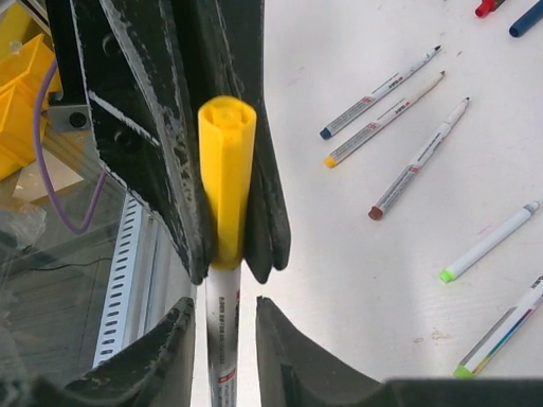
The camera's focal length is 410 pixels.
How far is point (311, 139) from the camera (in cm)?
41.8
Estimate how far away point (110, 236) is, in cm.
52.5
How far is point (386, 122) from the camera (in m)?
0.375
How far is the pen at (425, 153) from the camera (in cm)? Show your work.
Physical size ~ 13.1 cm
Edge pixels: (372, 218), (469, 101)
Apparent size = sqrt((469 - 372)**2 + (218 - 101)**2) = 152 px
Depth = focal length * physical size / apparent size = 410 * 13.1 / 152 = 35.3 cm
